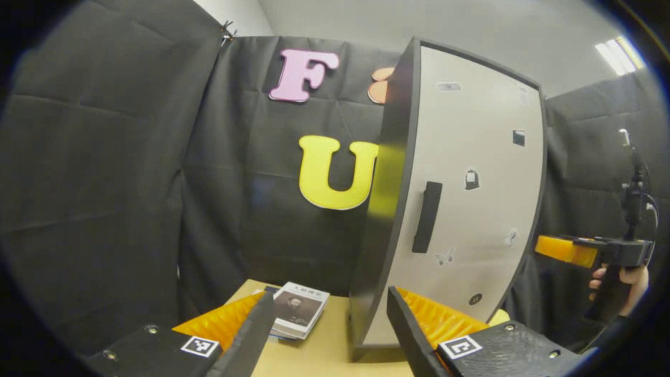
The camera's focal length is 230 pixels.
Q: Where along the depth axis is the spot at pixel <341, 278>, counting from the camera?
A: 96.1 centimeters.
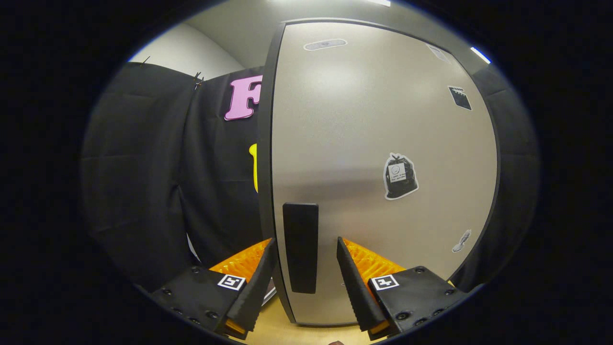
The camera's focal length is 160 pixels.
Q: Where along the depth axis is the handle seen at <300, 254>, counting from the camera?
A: 13.1 centimeters.
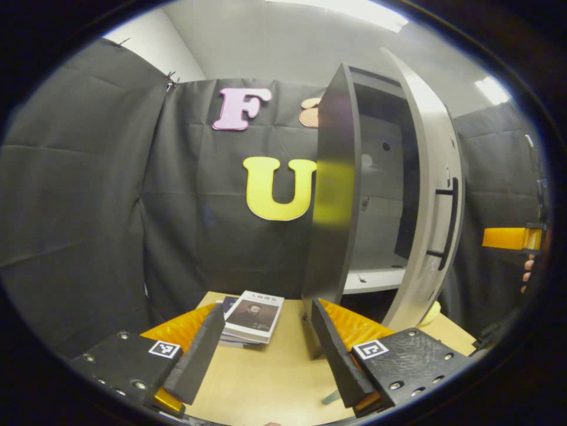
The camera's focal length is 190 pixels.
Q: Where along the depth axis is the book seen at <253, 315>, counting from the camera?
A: 55.4 centimeters.
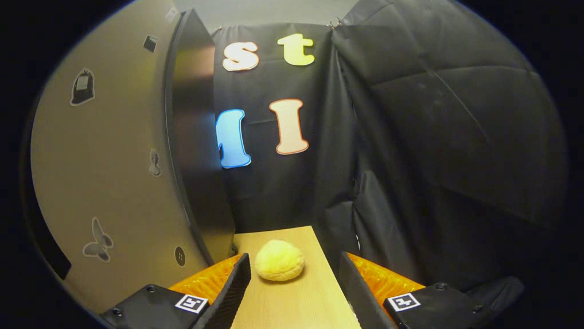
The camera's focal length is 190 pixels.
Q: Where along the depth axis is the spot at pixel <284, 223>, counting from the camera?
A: 76.7 centimeters.
